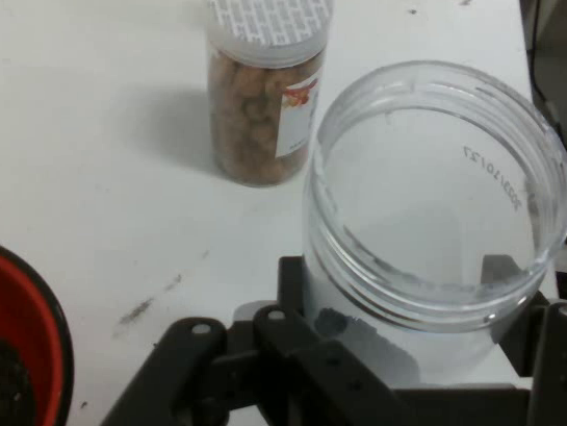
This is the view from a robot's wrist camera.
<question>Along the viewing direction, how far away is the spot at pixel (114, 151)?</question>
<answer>15.9 in, roughly.</answer>
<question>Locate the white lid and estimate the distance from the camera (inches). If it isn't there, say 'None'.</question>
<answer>(269, 8), 12.1 in</answer>
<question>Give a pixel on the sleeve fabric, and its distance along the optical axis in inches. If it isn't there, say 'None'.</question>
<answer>None</answer>
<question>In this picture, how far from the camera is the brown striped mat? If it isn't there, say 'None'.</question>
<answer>None</answer>
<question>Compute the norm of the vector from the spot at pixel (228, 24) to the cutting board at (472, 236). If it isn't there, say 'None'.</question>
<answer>None</answer>
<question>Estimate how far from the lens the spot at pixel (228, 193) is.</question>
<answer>15.5 in or so.</answer>
